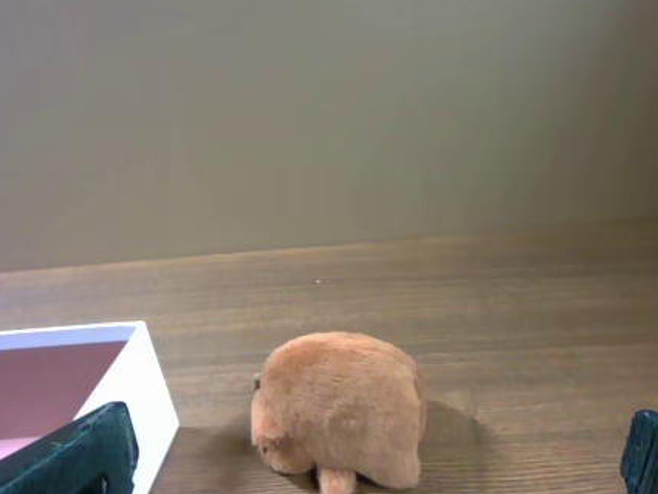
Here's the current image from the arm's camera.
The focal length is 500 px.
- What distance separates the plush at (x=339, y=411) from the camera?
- approx. 278 mm
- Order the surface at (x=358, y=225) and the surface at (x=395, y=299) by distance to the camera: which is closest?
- the surface at (x=395, y=299)
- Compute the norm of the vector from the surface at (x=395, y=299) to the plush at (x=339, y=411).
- approx. 232 mm
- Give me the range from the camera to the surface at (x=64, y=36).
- approx. 558 mm
